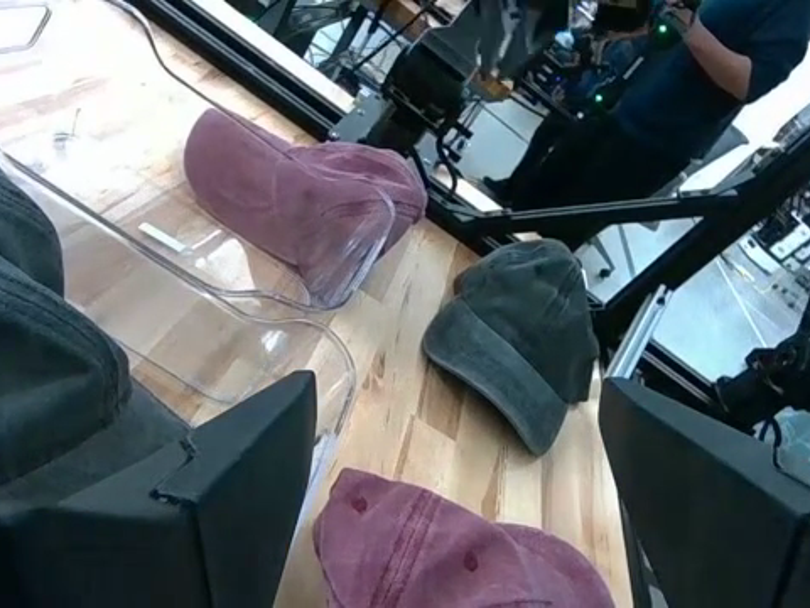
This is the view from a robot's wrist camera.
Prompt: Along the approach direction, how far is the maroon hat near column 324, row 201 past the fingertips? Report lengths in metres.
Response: 0.350 m

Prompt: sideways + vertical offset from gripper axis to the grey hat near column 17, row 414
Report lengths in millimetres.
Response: Left by 145 mm, down by 39 mm

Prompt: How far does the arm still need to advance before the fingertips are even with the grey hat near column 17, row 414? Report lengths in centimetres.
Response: 5.9 cm

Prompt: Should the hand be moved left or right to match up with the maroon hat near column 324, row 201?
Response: Left

